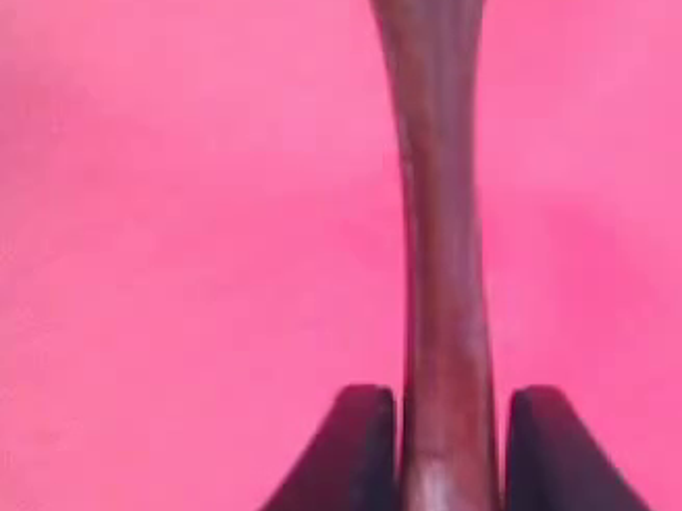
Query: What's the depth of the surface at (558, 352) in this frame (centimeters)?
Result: About 22.8 centimeters.
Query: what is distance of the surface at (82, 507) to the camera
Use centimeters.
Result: The depth is 20.6 centimeters.
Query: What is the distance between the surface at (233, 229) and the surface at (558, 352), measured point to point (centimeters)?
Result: Close to 7.8 centimeters.
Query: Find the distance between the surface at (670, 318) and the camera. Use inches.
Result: 9.2 inches, roughly.
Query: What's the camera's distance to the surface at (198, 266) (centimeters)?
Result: It's roughly 20.5 centimeters from the lens.
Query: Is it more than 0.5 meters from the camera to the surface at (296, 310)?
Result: No
